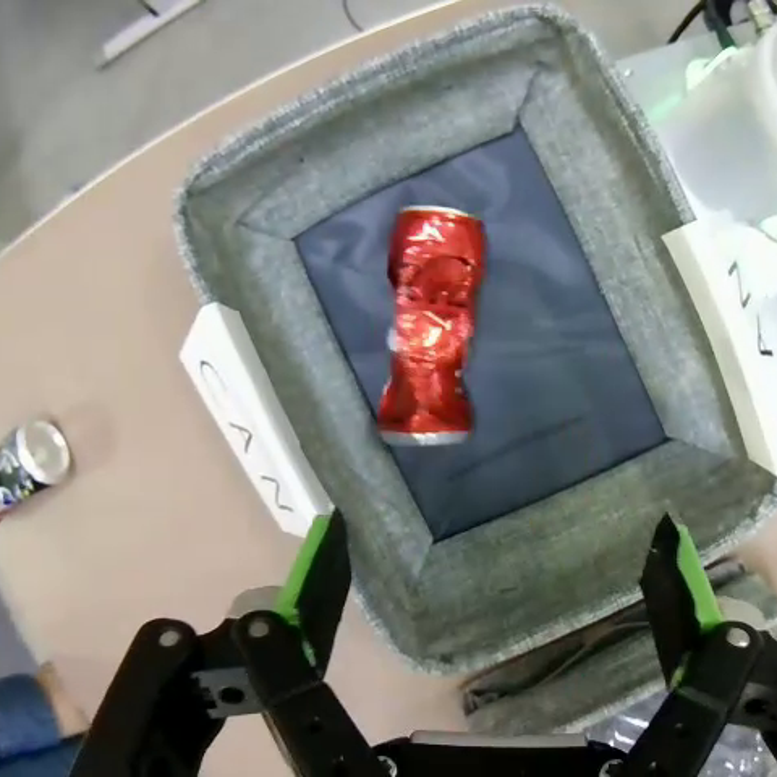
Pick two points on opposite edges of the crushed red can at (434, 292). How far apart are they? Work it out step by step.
True size ≈ 12.7 cm
Endpoints: (423, 444), (441, 207)
Size in pixels = √((441 - 423)² + (444 - 207)²) = 238 px
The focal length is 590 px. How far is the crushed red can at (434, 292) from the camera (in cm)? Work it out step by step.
Distance = focal length × true size / size in pixels = 590 × 12.7 / 238 = 31.5 cm
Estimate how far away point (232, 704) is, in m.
0.096
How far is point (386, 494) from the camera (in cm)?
35.6
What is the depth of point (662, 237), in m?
0.279
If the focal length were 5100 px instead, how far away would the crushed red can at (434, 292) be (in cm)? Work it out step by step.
Distance = focal length × true size / size in pixels = 5100 × 12.7 / 238 = 272.1 cm
